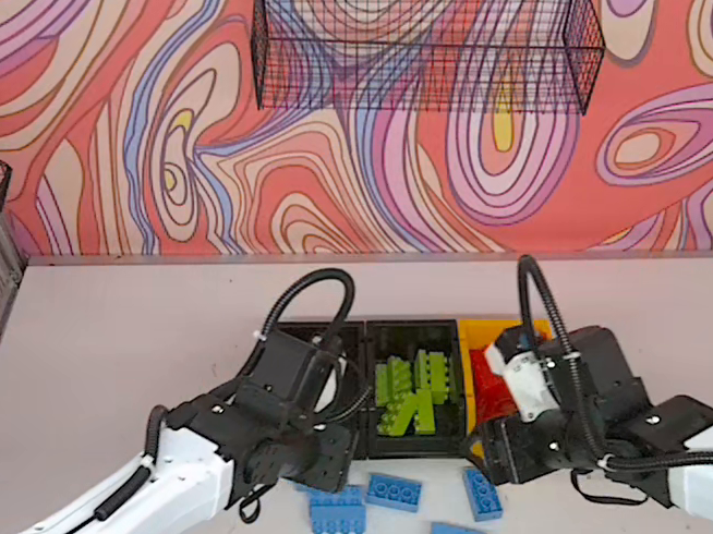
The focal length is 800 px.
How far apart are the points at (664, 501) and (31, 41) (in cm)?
90.7
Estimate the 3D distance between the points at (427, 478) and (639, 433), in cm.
41.8
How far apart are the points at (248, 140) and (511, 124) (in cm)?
37.3
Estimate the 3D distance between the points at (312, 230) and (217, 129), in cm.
22.2
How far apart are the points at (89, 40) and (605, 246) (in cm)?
81.7
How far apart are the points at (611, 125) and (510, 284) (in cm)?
50.4
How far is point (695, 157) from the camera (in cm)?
116.4
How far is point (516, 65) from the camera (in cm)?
105.5
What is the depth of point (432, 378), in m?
1.06
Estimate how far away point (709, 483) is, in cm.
57.7
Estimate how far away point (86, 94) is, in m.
1.07
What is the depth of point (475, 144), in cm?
114.6
